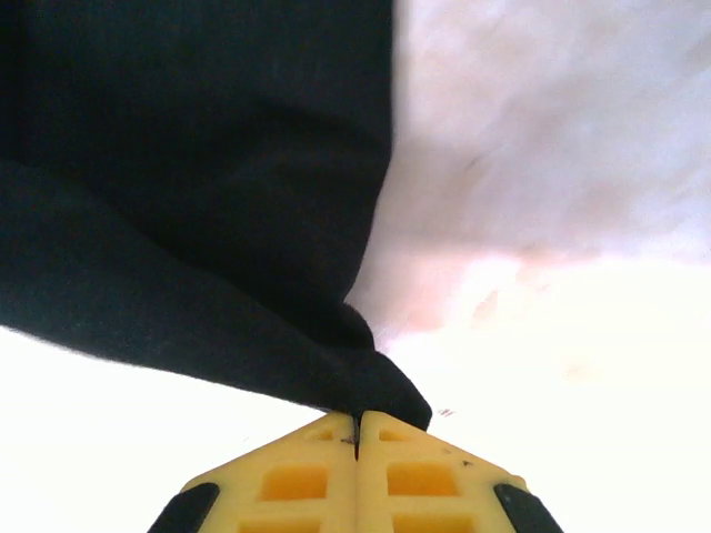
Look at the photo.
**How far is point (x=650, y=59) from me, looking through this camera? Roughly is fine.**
138 mm.

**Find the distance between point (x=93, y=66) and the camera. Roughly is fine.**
150 mm.

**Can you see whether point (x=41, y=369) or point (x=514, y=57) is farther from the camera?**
Point (x=41, y=369).

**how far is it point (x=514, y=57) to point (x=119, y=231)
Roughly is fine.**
147 mm.

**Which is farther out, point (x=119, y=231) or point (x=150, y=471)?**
Point (x=150, y=471).

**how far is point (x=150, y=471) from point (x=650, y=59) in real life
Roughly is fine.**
243 mm.

